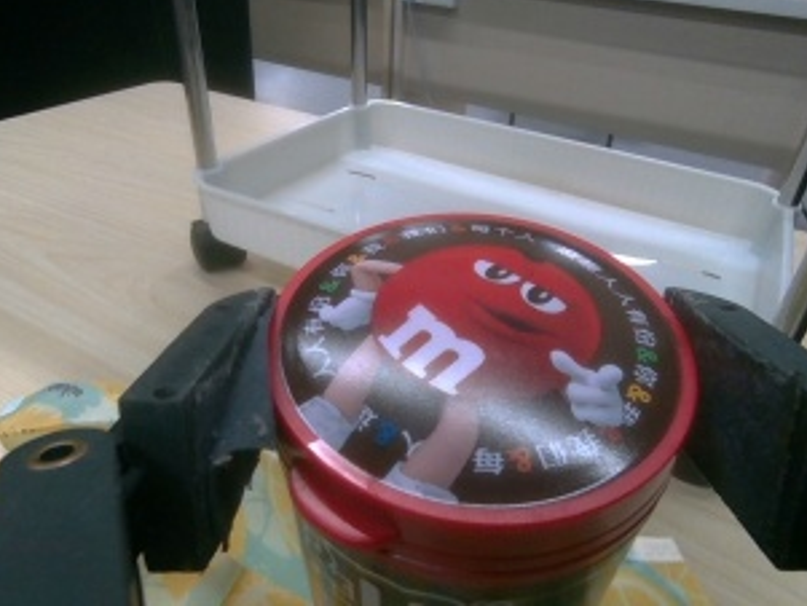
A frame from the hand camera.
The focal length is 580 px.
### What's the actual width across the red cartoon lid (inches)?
2.3 inches wide.

